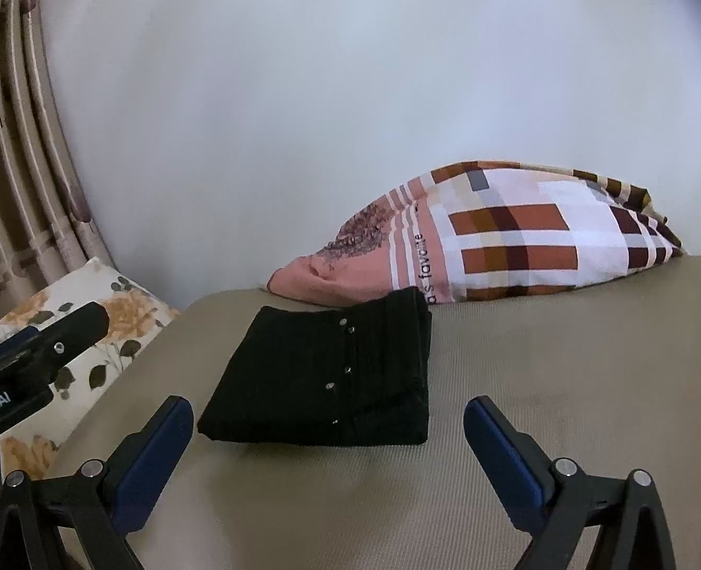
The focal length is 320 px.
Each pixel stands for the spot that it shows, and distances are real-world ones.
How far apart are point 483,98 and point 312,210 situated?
0.412 meters

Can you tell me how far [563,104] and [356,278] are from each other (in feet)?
1.638

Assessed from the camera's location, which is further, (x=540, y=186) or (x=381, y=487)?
(x=540, y=186)

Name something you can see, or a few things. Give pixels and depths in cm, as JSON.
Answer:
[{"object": "plaid pillow", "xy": [514, 237], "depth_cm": 38.6}, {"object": "black pants", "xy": [325, 373], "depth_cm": 33.6}]

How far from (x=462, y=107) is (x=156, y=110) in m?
0.698

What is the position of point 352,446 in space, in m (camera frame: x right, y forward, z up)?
(0.004, 0.284, -0.156)

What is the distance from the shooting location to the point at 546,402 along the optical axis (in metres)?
0.258

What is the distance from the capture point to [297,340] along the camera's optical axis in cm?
40.3

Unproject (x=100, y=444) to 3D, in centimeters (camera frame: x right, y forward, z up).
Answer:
(-37.4, 33.1, -23.7)

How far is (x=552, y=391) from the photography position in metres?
0.266

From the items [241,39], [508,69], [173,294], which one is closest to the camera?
[508,69]

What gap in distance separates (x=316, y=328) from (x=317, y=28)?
0.542 meters

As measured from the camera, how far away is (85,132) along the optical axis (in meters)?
0.680

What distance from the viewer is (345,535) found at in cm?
20.2

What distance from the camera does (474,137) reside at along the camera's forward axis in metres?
0.505

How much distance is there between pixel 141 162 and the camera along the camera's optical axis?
0.698 meters

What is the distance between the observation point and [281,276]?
595 mm

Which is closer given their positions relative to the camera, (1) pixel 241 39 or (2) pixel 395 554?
(2) pixel 395 554
